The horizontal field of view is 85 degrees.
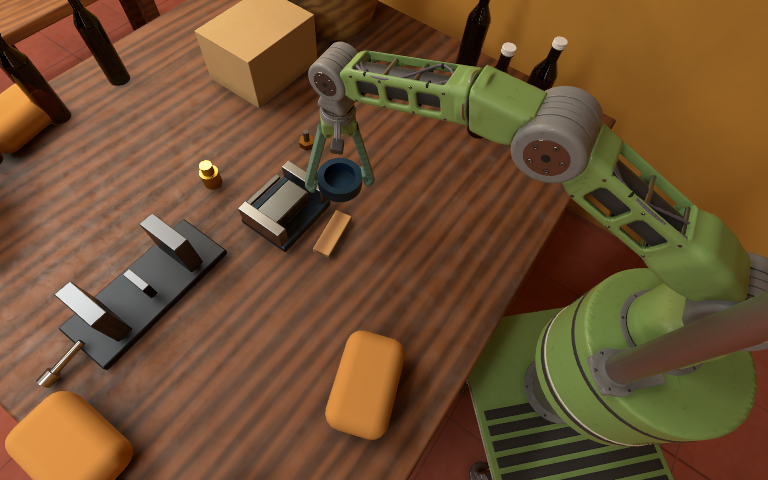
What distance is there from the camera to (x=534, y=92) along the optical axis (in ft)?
1.962

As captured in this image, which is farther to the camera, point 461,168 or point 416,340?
point 461,168

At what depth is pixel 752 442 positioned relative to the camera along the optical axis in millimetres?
1762

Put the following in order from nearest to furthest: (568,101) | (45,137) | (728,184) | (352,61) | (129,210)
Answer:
1. (568,101)
2. (352,61)
3. (129,210)
4. (45,137)
5. (728,184)

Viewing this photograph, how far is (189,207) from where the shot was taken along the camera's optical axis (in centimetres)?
118.2

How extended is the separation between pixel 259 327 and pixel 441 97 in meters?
0.713

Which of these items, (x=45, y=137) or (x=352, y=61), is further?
(x=45, y=137)

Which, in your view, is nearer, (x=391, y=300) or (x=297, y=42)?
(x=391, y=300)

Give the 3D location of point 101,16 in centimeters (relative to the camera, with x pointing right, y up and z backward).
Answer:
(-183.8, 145.4, -272.5)

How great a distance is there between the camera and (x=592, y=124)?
57.3 cm

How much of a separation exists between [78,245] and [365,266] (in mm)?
757

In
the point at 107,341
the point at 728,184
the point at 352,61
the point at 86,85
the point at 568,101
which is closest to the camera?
the point at 568,101

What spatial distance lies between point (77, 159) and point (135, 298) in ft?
1.713

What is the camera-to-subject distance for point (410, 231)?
119.9 cm

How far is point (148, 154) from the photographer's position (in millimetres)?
1258

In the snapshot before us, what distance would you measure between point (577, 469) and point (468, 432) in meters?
0.562

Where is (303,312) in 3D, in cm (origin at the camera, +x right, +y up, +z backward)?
(-20.4, -18.4, -106.2)

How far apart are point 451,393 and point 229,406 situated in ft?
1.679

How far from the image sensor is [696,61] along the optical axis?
1.437 m

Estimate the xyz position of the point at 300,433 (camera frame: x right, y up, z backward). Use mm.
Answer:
(-185, -430, -930)

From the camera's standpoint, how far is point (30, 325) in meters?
0.997

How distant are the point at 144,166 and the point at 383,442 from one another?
1.018 meters

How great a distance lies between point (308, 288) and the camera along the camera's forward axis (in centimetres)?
109.3
